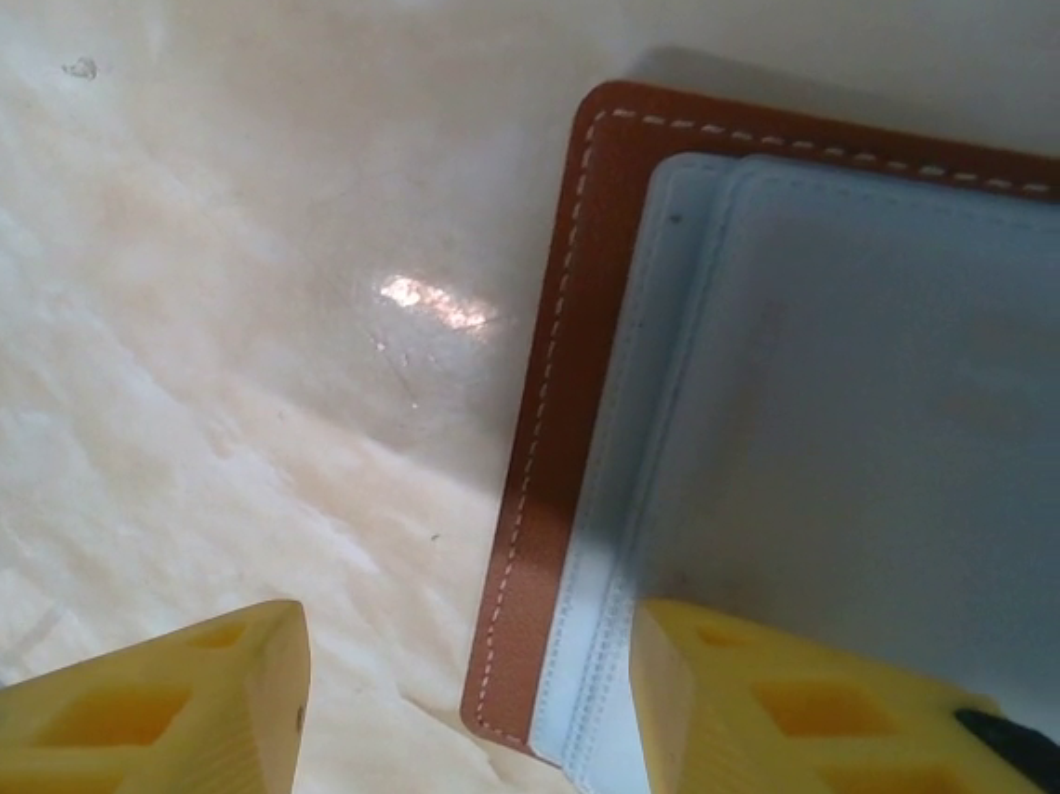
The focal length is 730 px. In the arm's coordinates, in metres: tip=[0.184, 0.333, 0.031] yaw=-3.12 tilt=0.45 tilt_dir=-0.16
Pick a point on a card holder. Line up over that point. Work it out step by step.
Card holder: pixel (837, 389)
Going straight down, the gripper lands at: (522, 556)
Error right in the picture ≈ 0.037 m
Error up in the picture ≈ 0.034 m
Picture right, in the arm's axes = (cos(yaw), sin(yaw)) = (cos(-3.12), sin(-3.12)) = (-1.000, -0.022)
Picture up, in the arm's axes = (-sin(yaw), cos(yaw)) = (0.022, -1.000)
Move = error right · picture right + error up · picture up = 0.037 · (-1.000, -0.022) + 0.034 · (0.022, -1.000) = (-0.036, -0.035) m
Goal = tip + move = (0.184, 0.333) + (-0.036, -0.035) = (0.148, 0.298) m
Distance to move = √((-0.036)² + (-0.035)²) = 0.050 m
Lined up to begin with (within 0.02 m)? 0.050 ≥ 0.02, so no
